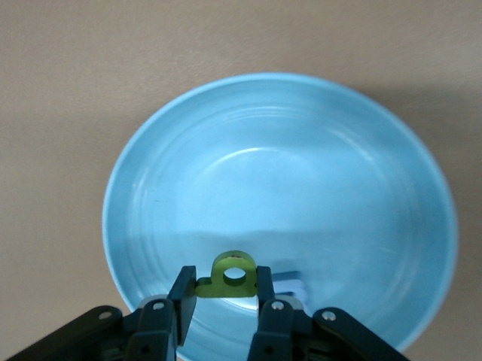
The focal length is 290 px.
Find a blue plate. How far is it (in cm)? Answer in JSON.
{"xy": [361, 150], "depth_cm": 16.0}
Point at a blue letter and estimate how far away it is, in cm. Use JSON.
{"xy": [290, 284], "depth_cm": 18.9}
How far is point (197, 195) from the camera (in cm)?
18.6
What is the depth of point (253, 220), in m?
0.186
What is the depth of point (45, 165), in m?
0.201
